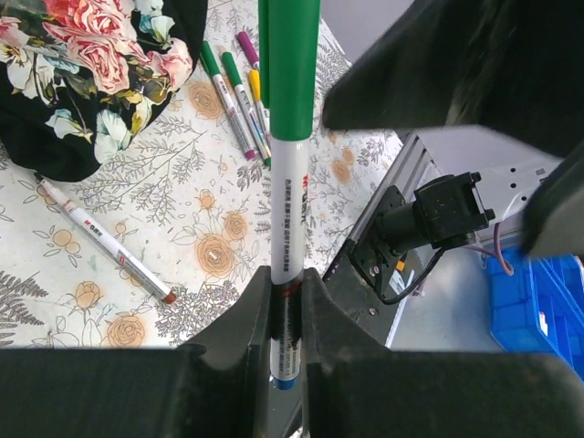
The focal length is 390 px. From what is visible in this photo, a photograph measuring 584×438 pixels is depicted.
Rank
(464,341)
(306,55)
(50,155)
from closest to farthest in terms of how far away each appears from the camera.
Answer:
(306,55)
(50,155)
(464,341)

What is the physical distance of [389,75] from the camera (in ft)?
0.381

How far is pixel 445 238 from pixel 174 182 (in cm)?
32.5

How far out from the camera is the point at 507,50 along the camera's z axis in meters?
0.140

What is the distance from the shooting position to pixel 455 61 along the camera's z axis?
12.8 centimetres

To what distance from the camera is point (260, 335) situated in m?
0.084

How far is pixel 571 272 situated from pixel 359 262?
0.884m

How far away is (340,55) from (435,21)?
61.3cm

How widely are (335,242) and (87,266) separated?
0.295 metres

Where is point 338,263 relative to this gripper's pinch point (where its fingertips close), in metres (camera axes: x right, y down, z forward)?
(0.059, 0.034, 0.335)

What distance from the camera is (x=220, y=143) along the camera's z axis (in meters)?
0.416

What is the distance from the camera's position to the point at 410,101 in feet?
0.413

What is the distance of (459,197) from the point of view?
467 millimetres

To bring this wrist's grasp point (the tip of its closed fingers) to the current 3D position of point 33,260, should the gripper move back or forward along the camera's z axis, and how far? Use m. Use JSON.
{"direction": "forward", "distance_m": 0.112}

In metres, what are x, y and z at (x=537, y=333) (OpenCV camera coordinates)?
(0.430, 0.201, 0.681)

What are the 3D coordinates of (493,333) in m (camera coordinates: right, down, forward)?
(0.377, 0.215, 0.728)

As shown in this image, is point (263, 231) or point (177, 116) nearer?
point (177, 116)

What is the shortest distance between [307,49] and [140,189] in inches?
10.97

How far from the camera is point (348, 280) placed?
19.02 inches

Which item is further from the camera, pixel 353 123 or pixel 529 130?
pixel 529 130

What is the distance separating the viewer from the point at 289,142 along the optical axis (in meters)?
0.100

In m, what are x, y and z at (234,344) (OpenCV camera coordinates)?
(-0.011, 0.024, 0.076)

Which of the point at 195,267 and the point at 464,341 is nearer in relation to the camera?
the point at 195,267

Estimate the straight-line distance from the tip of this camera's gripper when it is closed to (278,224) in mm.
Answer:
42

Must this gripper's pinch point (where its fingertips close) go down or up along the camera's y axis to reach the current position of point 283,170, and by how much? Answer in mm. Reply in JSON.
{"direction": "up", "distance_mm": 34}

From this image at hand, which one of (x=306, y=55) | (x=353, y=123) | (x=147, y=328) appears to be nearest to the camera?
(x=306, y=55)

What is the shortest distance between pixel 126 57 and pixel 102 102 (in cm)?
6.3
